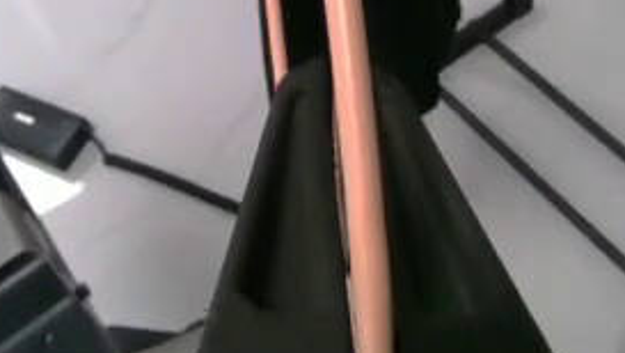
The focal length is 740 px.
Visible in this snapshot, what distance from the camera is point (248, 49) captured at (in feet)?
4.559

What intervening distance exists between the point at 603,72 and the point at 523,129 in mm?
193

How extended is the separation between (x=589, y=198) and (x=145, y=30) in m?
0.868

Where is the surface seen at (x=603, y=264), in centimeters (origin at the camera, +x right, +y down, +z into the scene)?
(43.6, 13.0, 116.1)

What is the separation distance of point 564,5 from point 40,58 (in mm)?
1022

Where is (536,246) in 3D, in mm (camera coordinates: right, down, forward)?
(344, 105, 1184)

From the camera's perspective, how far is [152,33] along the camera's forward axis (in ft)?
4.721

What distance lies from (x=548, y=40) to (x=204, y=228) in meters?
0.710

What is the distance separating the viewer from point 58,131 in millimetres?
1295

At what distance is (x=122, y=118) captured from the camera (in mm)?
1348

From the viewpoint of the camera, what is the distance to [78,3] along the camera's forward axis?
149.2 cm

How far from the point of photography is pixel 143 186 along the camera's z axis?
128.1cm

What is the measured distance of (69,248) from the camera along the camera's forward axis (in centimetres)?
123.5

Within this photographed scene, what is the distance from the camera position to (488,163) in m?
1.257

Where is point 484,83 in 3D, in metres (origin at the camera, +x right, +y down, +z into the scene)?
(0.304, -0.168, 1.332)

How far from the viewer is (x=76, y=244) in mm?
1239
